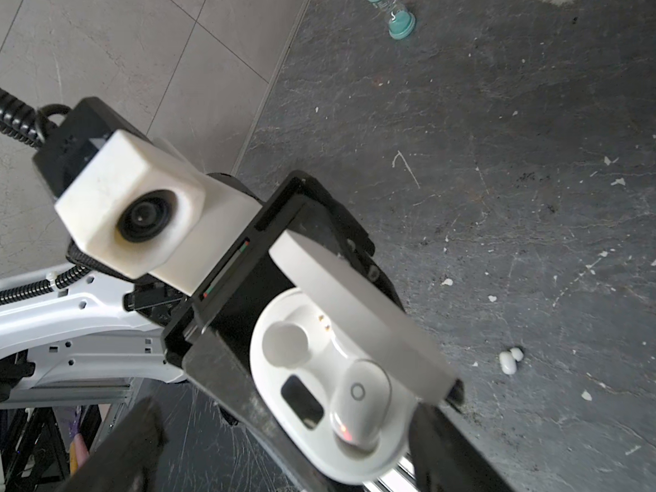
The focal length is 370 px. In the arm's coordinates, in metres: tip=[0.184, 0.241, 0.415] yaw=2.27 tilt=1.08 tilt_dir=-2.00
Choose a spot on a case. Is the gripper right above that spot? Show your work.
Case: pixel (356, 463)
Going straight down, the gripper lands at: (332, 415)
Gap right in the picture ~ 0.005 m
Gap up in the picture ~ -0.011 m
Picture right, in the arm's axes = (cos(yaw), sin(yaw)) = (cos(2.27), sin(2.27)) = (-0.644, 0.765)
Picture up, in the arm's axes = (-sin(yaw), cos(yaw)) = (-0.765, -0.644)
Move = gap right * picture right + gap up * picture up = 0.005 * (-0.644, 0.765) + (-0.011) * (-0.765, -0.644) = (0.005, 0.011) m
New position = tip + move = (0.184, 0.241) + (0.005, 0.011) = (0.189, 0.252) m
Length of the move = sqrt(0.005**2 + 0.011**2) = 0.012 m
Lined up (within 0.02 m)? 0.012 < 0.02, so yes
